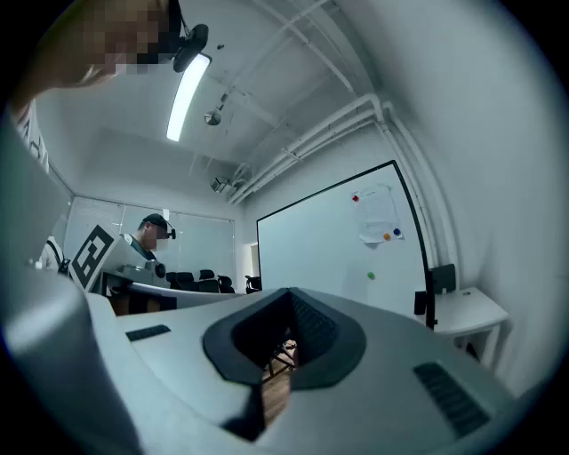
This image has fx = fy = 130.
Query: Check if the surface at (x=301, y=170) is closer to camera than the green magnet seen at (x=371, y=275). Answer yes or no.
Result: No
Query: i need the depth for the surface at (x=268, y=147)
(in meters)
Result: Seen from the camera, the surface at (x=268, y=147) lies at a depth of 2.71m.
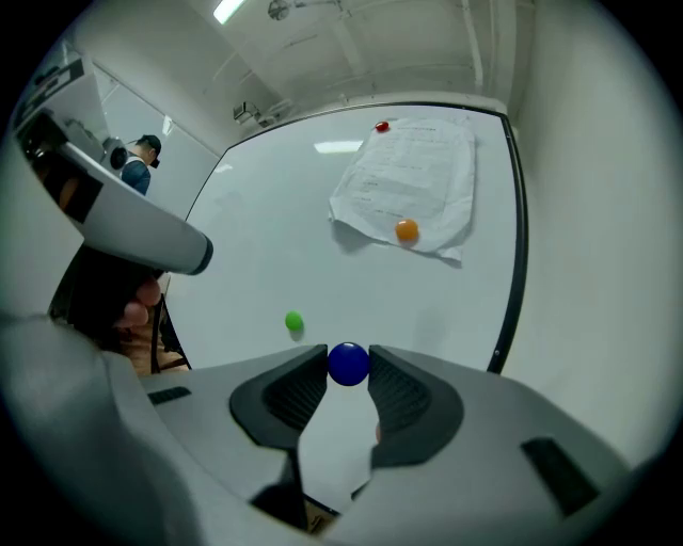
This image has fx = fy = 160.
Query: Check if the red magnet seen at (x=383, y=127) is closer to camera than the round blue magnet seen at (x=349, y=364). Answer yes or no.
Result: No
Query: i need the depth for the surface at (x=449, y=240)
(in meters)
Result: Seen from the camera, the surface at (x=449, y=240) lies at a depth of 0.18m.
